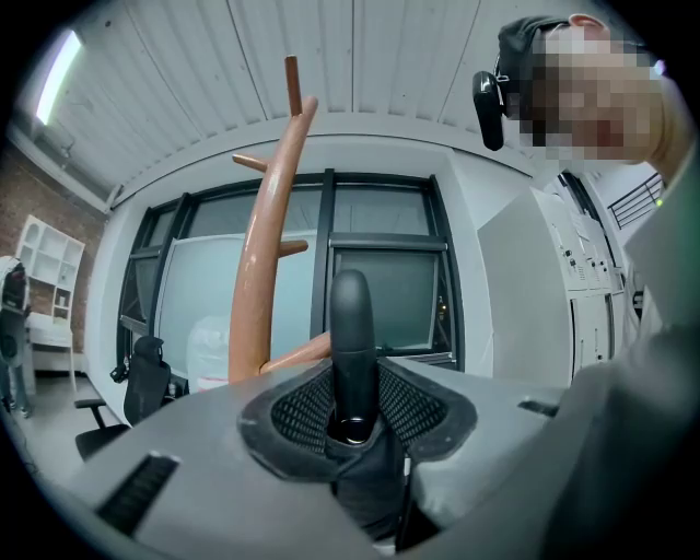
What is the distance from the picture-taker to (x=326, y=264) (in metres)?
1.07

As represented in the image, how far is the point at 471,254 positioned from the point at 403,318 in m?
0.66

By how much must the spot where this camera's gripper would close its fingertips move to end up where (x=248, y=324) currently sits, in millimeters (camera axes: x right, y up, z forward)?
(-84, 19, -1)

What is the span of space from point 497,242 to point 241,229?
1926mm

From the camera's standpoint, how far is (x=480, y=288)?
81.7cm

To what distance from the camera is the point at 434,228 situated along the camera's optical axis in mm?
1325

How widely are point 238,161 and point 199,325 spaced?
529 millimetres

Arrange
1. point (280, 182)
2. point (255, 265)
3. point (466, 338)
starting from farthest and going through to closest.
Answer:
1. point (466, 338)
2. point (280, 182)
3. point (255, 265)

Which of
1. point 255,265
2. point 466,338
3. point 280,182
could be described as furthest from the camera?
point 466,338

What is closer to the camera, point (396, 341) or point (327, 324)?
point (327, 324)

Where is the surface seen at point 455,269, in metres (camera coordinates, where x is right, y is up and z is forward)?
(0.737, 0.061, 1.054)

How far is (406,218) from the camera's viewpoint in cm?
141.0

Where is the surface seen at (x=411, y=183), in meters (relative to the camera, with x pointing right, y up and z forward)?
(0.580, 0.911, 1.403)

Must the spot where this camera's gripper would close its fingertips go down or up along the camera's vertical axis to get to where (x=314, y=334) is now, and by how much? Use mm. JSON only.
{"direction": "down", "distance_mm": 277}

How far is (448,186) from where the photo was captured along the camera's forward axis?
1.10m

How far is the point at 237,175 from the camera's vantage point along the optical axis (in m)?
1.29

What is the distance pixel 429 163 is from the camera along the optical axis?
118.8cm

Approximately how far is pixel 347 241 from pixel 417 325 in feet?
2.73

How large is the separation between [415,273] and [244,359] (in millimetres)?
1245

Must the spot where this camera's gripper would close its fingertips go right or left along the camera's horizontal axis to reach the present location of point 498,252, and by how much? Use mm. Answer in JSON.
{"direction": "right", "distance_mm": 753}

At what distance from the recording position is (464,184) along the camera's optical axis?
0.97 meters

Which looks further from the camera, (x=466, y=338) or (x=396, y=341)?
(x=396, y=341)

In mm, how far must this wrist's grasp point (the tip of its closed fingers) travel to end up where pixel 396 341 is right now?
1230

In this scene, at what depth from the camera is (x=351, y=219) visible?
139.9 cm

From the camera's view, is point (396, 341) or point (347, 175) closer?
point (396, 341)

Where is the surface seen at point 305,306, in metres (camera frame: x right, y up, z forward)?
(-0.311, -0.196, 1.099)

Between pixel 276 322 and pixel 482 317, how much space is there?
1.31 m
